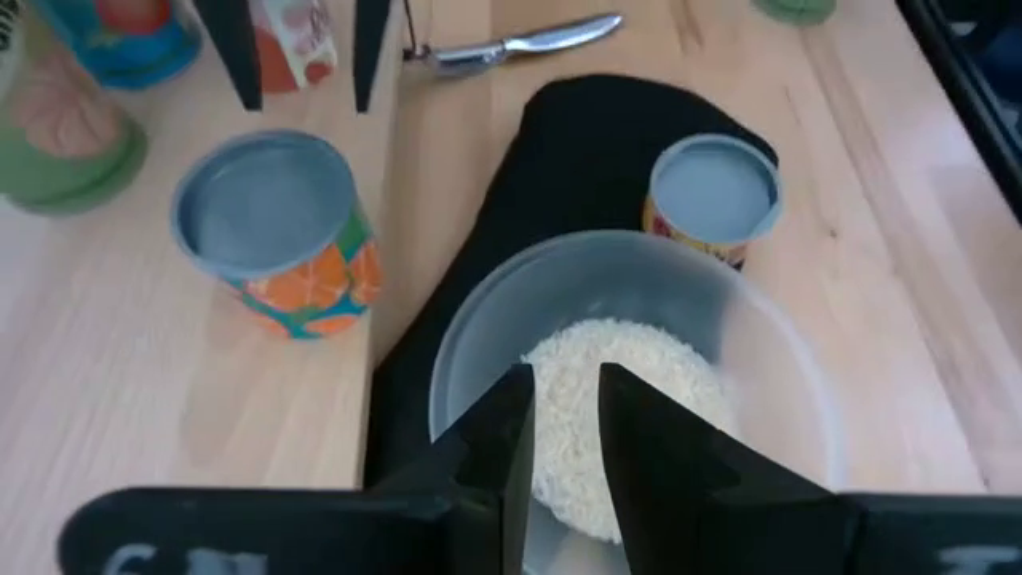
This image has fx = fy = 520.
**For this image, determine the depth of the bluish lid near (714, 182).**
About 26.7 centimetres

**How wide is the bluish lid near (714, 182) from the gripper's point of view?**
About 6.4 centimetres

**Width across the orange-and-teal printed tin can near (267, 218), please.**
About 5.7 centimetres

